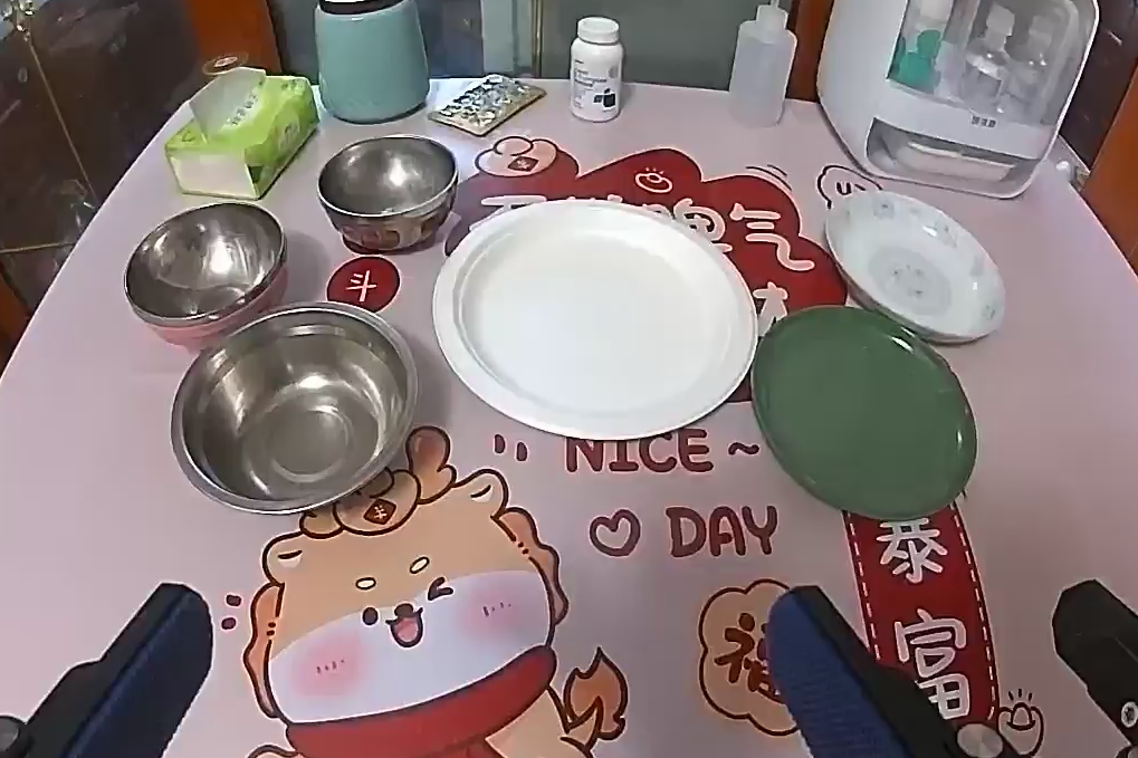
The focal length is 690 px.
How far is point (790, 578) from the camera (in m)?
0.365
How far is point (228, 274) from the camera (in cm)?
48.1
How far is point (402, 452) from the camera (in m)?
0.428
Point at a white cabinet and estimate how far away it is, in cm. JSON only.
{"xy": [950, 44], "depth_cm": 48.1}
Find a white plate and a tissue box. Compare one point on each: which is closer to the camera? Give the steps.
White plate: pixel (595, 317), depth ≈ 48.4 cm
Tissue box: pixel (244, 133), depth ≈ 56.6 cm
Depths: 48.4 < 56.6
Closer: white plate
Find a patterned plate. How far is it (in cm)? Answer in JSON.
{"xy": [914, 267], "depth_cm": 50.8}
